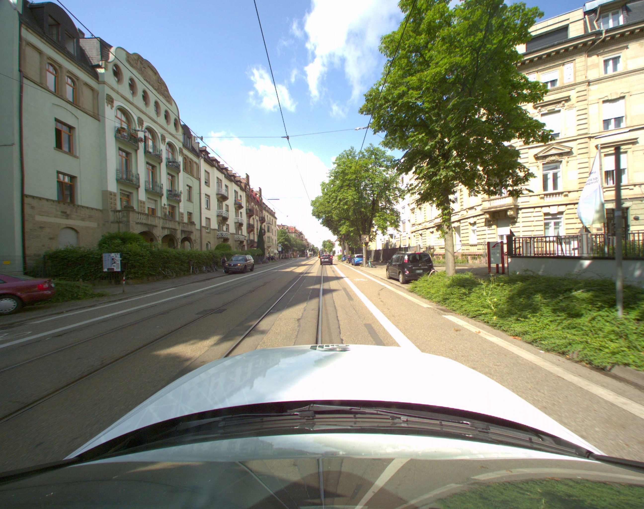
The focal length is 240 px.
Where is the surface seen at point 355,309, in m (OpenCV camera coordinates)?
(0.81, 1.55, 6.69)

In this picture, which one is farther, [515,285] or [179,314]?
[179,314]

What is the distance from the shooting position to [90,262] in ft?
46.0

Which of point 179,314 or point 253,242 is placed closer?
point 179,314

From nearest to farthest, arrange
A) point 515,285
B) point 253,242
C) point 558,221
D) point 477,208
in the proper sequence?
point 515,285 → point 558,221 → point 477,208 → point 253,242

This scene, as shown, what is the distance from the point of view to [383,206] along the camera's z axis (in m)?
26.3

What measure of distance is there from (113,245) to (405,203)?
39.2 metres

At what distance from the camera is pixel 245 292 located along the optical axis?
33.3 ft

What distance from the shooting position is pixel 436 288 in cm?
834

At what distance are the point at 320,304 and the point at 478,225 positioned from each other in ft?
69.8

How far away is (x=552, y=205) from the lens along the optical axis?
60.2ft

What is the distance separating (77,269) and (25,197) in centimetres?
512

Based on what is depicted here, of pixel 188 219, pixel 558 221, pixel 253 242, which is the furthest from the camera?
pixel 253 242

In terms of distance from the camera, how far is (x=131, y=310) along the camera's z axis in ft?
24.5

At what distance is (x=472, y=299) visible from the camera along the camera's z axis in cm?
644

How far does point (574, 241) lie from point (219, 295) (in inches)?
625

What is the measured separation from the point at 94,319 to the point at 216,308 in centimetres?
295

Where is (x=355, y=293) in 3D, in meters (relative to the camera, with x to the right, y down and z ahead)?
(1.12, 1.55, 9.24)

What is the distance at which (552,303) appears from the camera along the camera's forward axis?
4330 millimetres

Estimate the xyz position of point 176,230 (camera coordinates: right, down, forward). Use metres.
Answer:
(-15.61, -2.36, 25.06)

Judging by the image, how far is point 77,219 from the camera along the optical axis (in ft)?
55.8

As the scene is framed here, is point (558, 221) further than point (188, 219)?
No

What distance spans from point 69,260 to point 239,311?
48.1ft
